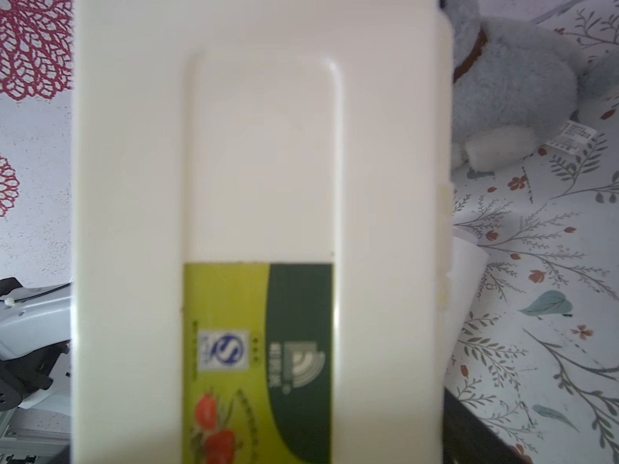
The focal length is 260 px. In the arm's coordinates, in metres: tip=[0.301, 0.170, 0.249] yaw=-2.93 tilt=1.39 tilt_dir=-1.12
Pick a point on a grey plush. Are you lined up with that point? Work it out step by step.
Grey plush: pixel (522, 89)
Going straight down, the gripper lands at: (535, 459)
Error right in the image ≈ 0.153 m, after correcting for the viewing angle (in raw pixels, the point is left of the landing spot)
Error up in the image ≈ 0.229 m
Image right, in the arm's axes = (cos(yaw), sin(yaw)) = (cos(-2.93), sin(-2.93)) = (-0.978, -0.210)
Image up, in the arm's axes = (-sin(yaw), cos(yaw)) = (0.210, -0.978)
Move = error right × image right + error up × image up = 0.153 × (-0.978, -0.210) + 0.229 × (0.210, -0.978) = (-0.102, -0.256) m
New position = tip + move = (0.301, 0.170) + (-0.102, -0.256) = (0.199, -0.086) m
Length of the move = √((-0.102)² + (-0.256)²) = 0.276 m
Lined up (within 0.02 m)? 0.276 ≥ 0.02, so no
